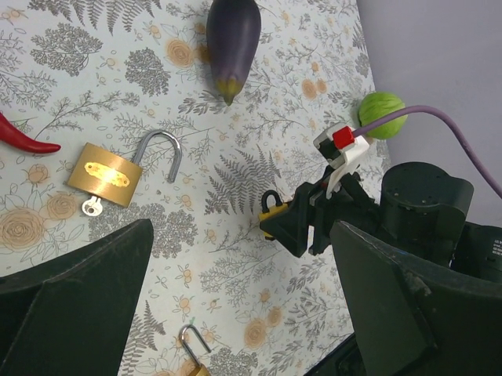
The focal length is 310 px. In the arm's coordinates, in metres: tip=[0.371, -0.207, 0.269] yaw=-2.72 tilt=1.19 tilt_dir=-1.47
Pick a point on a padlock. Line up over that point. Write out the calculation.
Padlock: pixel (102, 174)
Going straight down, the gripper lands at: (106, 240)
Gap right in the image ≈ -0.016 m
Gap up in the image ≈ 0.070 m
Image right, in the arm's axes = (cos(yaw), sin(yaw)) = (cos(-2.72), sin(-2.72)) = (-0.912, -0.409)
Image up, in the arm's axes = (-sin(yaw), cos(yaw)) = (0.409, -0.912)
Move = gap right · image right + gap up · image up = -0.016 · (-0.912, -0.409) + 0.070 · (0.409, -0.912) = (0.043, -0.057) m
Target = tip + move = (0.371, -0.207) + (0.043, -0.057) = (0.414, -0.264) m
Length of the move = √(0.043² + (-0.057)²) = 0.071 m
Lined up before the move (within 0.02 m)? 0.071 ≥ 0.02, so no
